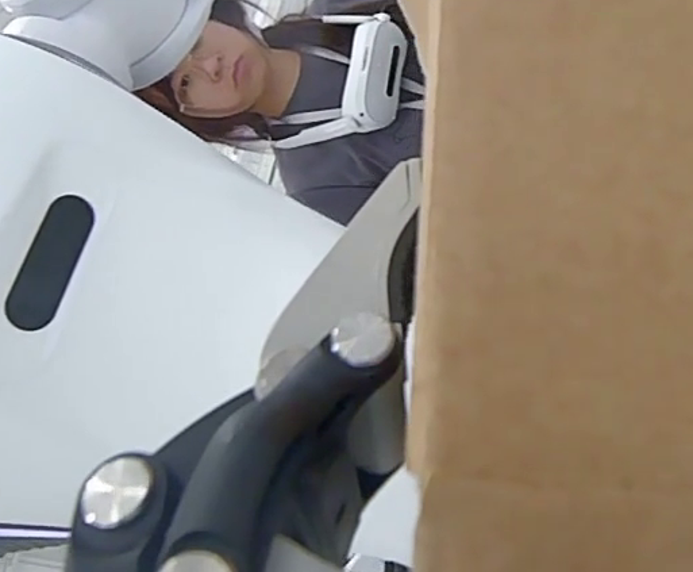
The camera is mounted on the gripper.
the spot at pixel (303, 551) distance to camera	7.0 cm
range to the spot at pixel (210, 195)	40.3 cm
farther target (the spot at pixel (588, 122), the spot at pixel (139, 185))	The spot at pixel (139, 185)
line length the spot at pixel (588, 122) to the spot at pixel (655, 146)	0.7 cm
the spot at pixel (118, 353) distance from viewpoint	36.3 cm
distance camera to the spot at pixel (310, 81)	95.7 cm
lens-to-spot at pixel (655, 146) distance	5.9 cm
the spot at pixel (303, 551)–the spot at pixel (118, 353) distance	31.4 cm
